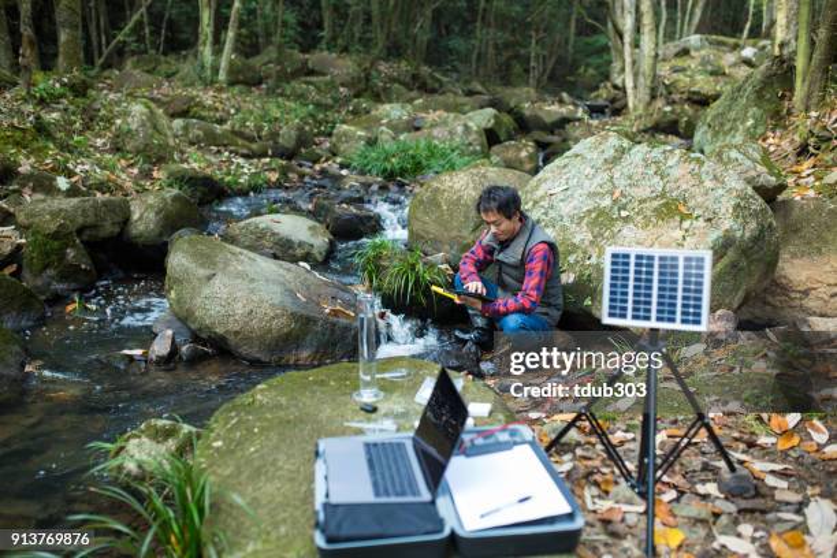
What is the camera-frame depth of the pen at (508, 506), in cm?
233.2
